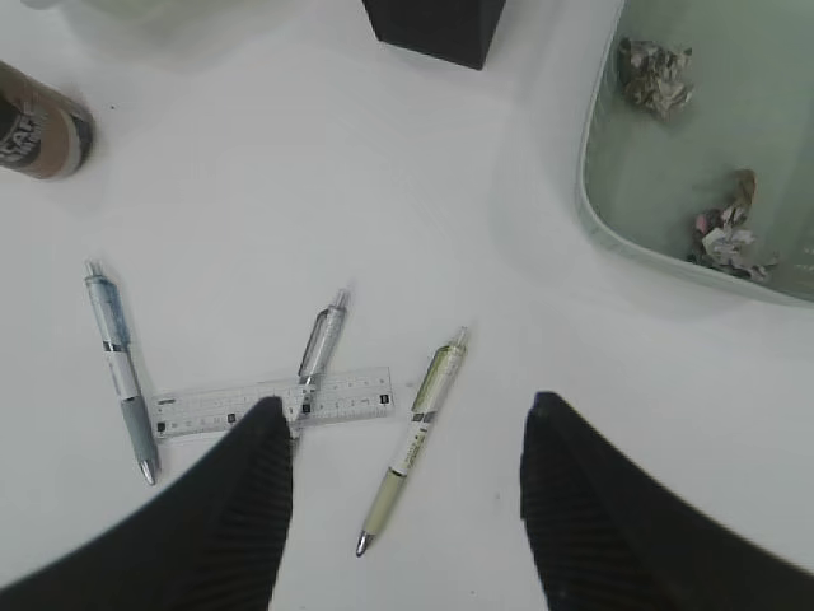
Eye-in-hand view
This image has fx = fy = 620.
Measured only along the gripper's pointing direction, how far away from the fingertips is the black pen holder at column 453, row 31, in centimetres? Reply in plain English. Measured along the approach axis, the fingertips are short of the black pen holder at column 453, row 31 by 27.9 centimetres.
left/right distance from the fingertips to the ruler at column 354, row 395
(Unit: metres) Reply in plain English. Lining my fingers up with the ruler at column 354, row 395 takes a sideways move of 0.027 metres left.
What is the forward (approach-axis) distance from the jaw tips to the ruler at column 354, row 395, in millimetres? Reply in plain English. Along where the gripper points, the separation between its tips and the ruler at column 354, row 395 is 223 millimetres.
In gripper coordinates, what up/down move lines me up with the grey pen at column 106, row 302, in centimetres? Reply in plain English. The up/down offset of the grey pen at column 106, row 302 from the tool axis, in the gripper's own frame, is 10.7 centimetres down.
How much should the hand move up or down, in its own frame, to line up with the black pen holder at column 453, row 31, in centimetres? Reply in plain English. The up/down offset of the black pen holder at column 453, row 31 from the tool axis, in gripper coordinates, is 5.5 centimetres up.
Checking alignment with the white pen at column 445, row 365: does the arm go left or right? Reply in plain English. In this image, the white pen at column 445, row 365 sits on the gripper's right.
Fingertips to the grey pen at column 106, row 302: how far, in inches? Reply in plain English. Measured at the fingertips, my distance to the grey pen at column 106, row 302 is 13.5 inches.
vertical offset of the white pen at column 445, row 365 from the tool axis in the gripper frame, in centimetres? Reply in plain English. In the end effector's frame, the vertical correction needed to align with the white pen at column 445, row 365 is 12.6 centimetres down.
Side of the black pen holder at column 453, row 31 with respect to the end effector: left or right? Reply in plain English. Relative to my fingers, the black pen holder at column 453, row 31 is on my right.
